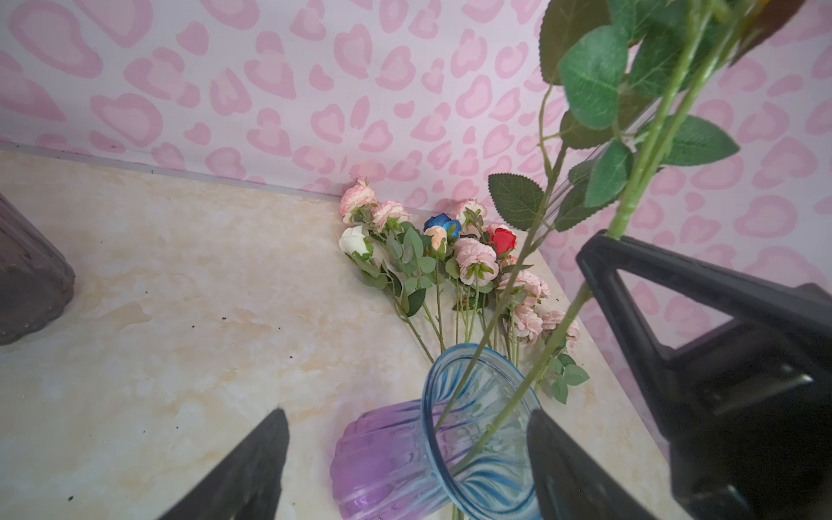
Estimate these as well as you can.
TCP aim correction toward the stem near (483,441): Right: 2.3 inches, down: 4.5 inches
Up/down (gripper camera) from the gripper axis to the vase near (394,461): Down
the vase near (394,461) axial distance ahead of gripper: 3.2 inches
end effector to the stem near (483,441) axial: 2.7 inches
